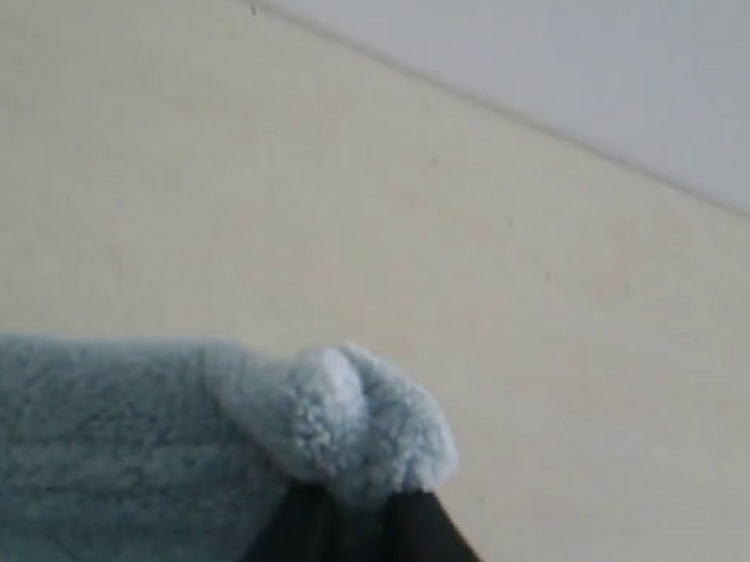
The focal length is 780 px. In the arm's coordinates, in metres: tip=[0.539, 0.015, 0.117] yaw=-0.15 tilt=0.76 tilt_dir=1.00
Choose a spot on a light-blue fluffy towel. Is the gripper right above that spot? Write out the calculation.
Light-blue fluffy towel: at (65, 491)
Where the gripper would land: (197, 543)
Offset right in the image ≈ -0.042 m
Offset up in the image ≈ 0.003 m
Image right, in the arm's axes = (cos(yaw), sin(yaw)) = (cos(-0.15), sin(-0.15)) = (0.989, -0.149)
Image up, in the arm's axes = (-sin(yaw), cos(yaw)) = (0.149, 0.989)
Move = offset right * image right + offset up * image up = -0.042 * (0.989, -0.149) + 0.003 * (0.149, 0.989) = (-0.041, 0.009) m
New position = tip + move = (0.539, 0.015) + (-0.041, 0.009) = (0.498, 0.024) m
Distance to move = sqrt((-0.041)^2 + 0.009^2) = 0.042 m
Lined up (within 0.02 m)? 0.042 >= 0.02, so no
